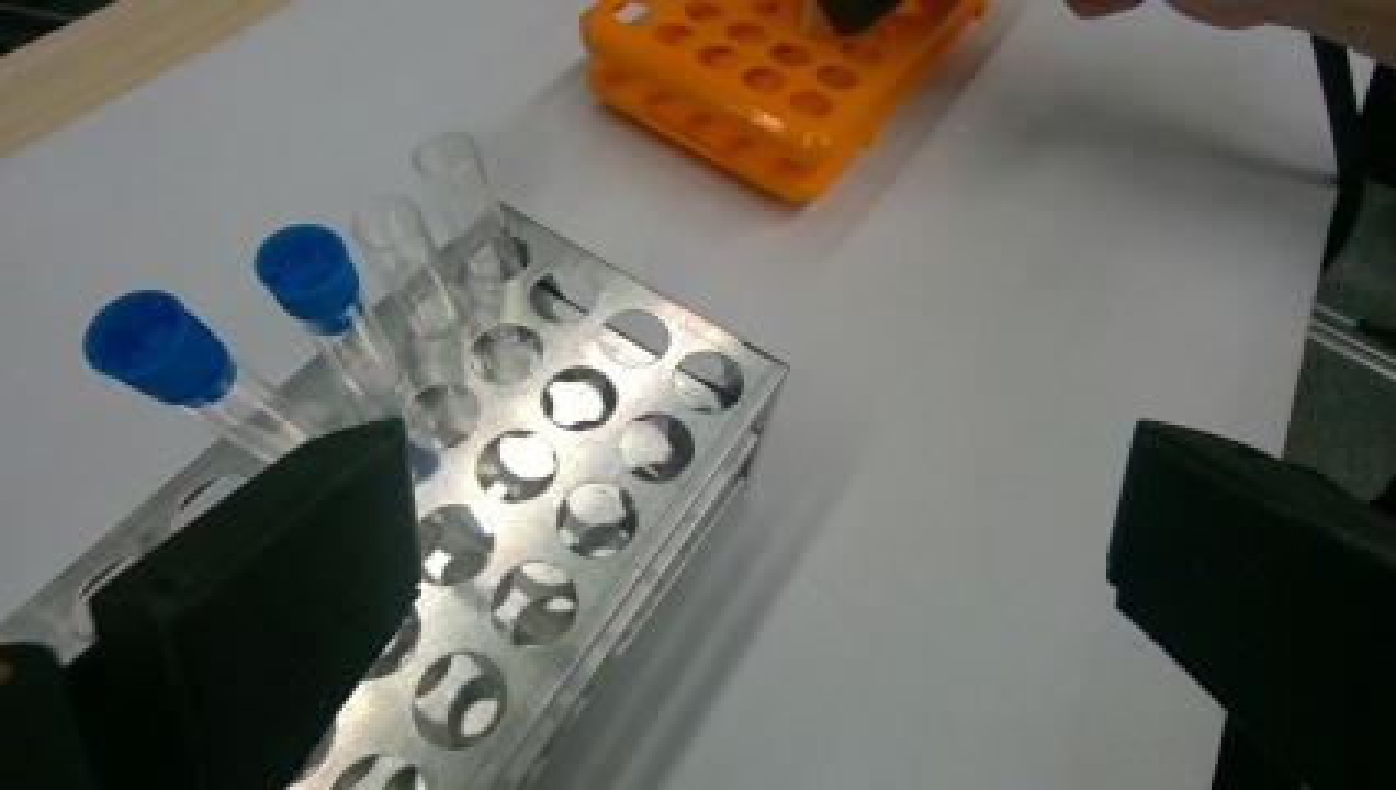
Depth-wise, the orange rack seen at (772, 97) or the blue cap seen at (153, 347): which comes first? The blue cap
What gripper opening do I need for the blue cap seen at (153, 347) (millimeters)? 15 millimeters
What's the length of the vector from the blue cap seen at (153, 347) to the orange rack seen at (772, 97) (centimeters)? 23.3 centimeters
